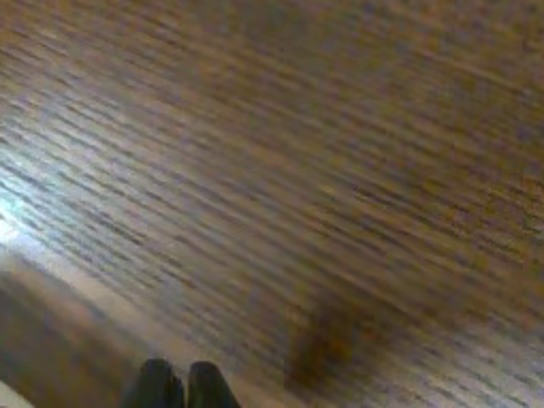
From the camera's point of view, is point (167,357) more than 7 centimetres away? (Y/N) Y
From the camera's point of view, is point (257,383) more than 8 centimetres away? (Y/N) Y
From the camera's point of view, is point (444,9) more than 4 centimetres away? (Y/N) Y
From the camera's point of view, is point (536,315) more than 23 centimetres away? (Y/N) N
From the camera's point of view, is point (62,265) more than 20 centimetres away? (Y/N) N
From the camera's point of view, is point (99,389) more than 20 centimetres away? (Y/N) N
